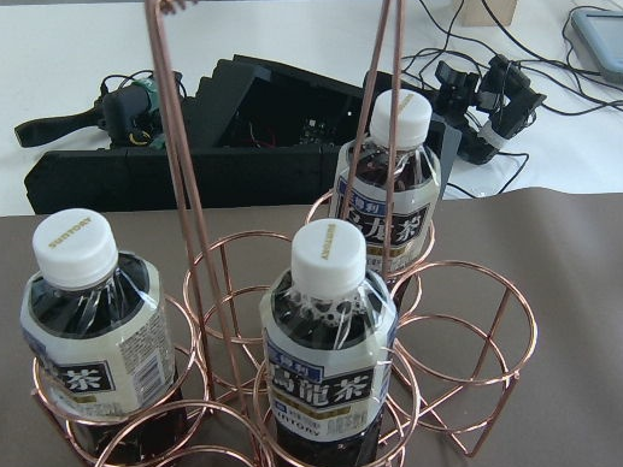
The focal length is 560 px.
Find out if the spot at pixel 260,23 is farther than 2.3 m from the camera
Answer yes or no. no
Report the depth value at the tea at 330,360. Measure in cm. 23.1 cm
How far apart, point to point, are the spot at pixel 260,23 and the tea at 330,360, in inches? 36.6 in
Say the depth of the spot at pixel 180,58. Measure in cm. 95.6 cm
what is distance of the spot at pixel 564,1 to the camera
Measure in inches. 44.6 in
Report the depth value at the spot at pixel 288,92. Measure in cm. 60.0 cm
